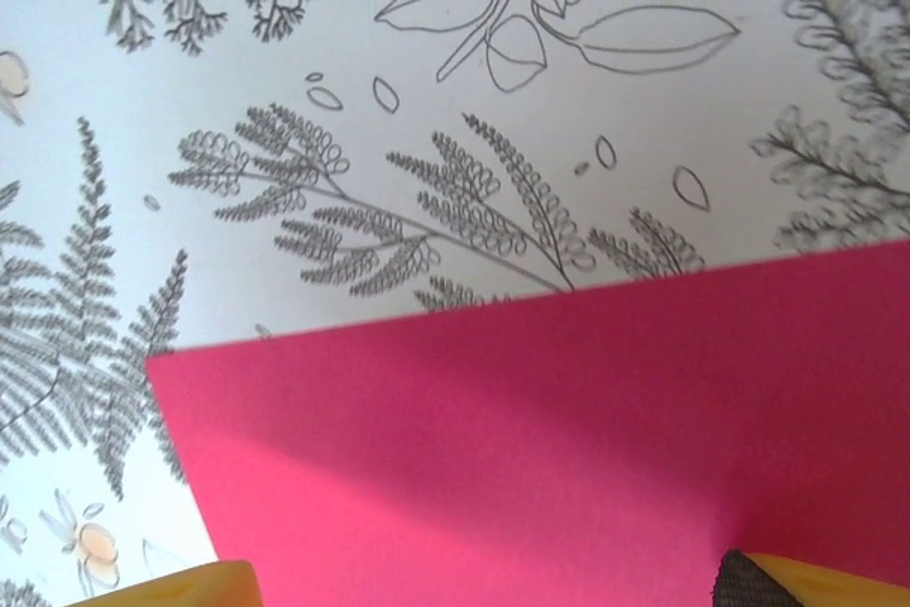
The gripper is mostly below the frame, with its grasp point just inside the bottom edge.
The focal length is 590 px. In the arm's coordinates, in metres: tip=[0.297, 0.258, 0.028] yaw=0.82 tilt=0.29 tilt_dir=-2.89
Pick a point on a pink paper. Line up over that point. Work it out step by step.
Pink paper: at (485, 507)
Spot straight below the gripper: (512, 530)
Gap right in the picture ~ -0.006 m
Gap up in the picture ~ 0.004 m
Picture right, in the arm's axes = (cos(yaw), sin(yaw)) = (cos(0.82), sin(0.82)) = (0.682, 0.731)
Picture up, in the arm's axes = (-sin(yaw), cos(yaw)) = (-0.731, 0.682)
Move = gap right * picture right + gap up * picture up = -0.006 * (0.682, 0.731) + 0.004 * (-0.731, 0.682) = (-0.007, -0.002) m
Goal = tip + move = (0.297, 0.258) + (-0.007, -0.002) = (0.290, 0.256) m
Length of the move = sqrt((-0.007)**2 + (-0.002)**2) = 0.007 m
Lined up to begin with (within 0.02 m)? 0.007 < 0.02, so yes
